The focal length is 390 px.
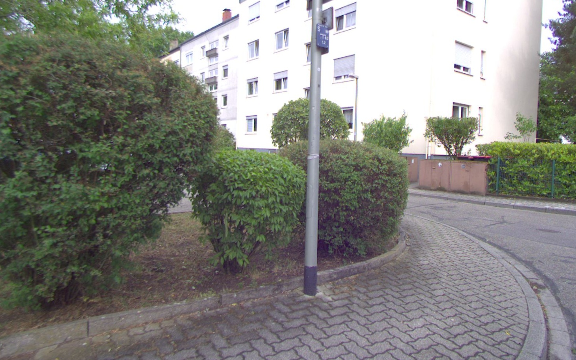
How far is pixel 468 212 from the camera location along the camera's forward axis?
9.48 meters

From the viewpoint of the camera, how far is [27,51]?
7.60 ft

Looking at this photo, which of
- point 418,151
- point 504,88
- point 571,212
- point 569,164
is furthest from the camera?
point 504,88

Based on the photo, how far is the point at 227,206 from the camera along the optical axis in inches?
152

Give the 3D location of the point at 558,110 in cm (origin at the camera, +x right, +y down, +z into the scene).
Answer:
(2641, -650, 3697)

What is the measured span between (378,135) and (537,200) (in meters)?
6.53

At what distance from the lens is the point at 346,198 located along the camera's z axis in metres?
4.37

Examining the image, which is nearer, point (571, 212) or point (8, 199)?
point (8, 199)

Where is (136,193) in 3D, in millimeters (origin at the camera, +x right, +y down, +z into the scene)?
(-1037, 88, 2703)

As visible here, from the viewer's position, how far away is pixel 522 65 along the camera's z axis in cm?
2164

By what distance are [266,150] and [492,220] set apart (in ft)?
20.8

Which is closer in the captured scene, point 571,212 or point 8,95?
point 8,95

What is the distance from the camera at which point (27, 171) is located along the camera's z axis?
2.73 meters

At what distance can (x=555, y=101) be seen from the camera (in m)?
39.2

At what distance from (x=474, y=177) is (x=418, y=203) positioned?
3715 mm

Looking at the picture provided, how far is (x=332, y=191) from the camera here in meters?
4.41

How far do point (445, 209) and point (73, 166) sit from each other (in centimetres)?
900

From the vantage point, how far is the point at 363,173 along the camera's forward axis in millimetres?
4455

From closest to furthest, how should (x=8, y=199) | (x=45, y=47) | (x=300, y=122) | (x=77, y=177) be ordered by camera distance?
(x=8, y=199) → (x=45, y=47) → (x=77, y=177) → (x=300, y=122)

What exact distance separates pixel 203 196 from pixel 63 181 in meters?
1.55

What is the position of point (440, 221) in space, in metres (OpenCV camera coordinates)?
(3.20, 0.82, 8.11)

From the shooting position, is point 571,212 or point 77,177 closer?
point 77,177

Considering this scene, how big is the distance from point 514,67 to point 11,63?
24.1 m
